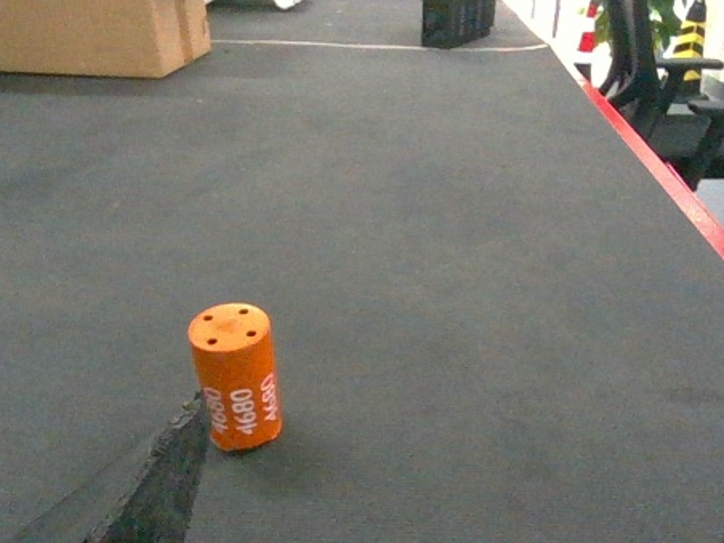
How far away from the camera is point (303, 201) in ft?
2.341

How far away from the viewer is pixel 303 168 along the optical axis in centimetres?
79.9

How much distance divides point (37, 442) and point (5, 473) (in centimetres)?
2.6

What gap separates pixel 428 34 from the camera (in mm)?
1426

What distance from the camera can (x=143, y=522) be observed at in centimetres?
8.1

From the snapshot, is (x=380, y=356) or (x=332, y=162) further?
(x=332, y=162)

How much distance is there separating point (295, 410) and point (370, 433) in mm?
52

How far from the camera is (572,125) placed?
954 millimetres

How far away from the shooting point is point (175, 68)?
121.5 centimetres

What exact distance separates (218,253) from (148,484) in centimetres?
53.3

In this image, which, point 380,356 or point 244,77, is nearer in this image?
point 380,356

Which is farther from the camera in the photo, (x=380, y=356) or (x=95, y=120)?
(x=95, y=120)

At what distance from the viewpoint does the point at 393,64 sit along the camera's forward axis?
1.287m

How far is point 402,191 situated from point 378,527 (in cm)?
46.3

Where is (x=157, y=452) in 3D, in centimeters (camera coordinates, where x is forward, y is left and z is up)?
(8.7, 2.7, -2.4)

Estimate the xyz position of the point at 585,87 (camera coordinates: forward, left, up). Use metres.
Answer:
(1.148, -0.403, 0.332)

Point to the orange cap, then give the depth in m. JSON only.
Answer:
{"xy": [236, 375], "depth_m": 0.350}

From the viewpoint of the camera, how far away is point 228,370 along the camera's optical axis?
34.8 centimetres
